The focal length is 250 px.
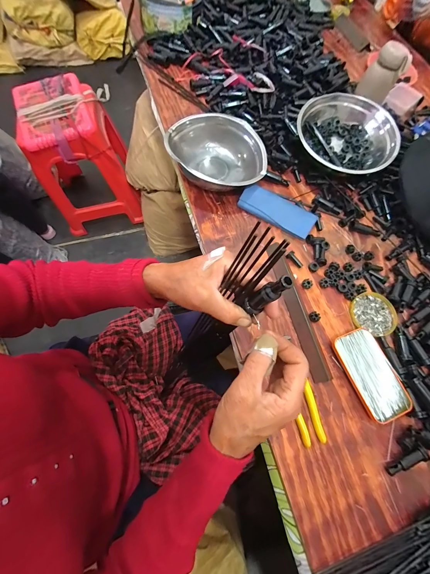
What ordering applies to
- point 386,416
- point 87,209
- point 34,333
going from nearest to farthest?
point 386,416 → point 34,333 → point 87,209

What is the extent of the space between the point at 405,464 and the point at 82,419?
18.79 inches

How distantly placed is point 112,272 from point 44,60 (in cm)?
233.8

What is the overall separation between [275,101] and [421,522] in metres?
0.887

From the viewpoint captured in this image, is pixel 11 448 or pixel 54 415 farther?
pixel 54 415

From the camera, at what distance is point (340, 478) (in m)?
0.390

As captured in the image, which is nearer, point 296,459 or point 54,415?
point 54,415

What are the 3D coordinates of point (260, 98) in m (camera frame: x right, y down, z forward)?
(0.118, -0.490, 0.662)

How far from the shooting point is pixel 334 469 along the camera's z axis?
39.3cm

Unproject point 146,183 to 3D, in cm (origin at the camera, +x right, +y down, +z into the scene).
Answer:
(-28.6, -42.9, 105.8)

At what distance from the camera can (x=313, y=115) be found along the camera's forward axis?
598 millimetres

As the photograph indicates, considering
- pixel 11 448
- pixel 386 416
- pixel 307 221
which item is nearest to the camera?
pixel 11 448

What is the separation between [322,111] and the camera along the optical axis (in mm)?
593

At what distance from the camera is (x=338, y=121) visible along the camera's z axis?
0.622 m

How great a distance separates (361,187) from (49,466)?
733mm

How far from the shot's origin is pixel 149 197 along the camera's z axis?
1.125m

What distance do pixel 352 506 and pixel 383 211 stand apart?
0.568 meters

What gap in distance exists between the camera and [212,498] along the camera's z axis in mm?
247

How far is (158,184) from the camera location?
3.337 ft

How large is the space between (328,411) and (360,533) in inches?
6.18

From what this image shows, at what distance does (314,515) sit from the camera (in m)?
0.365

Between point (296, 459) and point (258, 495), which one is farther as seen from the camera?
point (258, 495)

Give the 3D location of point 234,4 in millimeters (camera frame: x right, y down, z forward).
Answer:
(63, -896, 808)
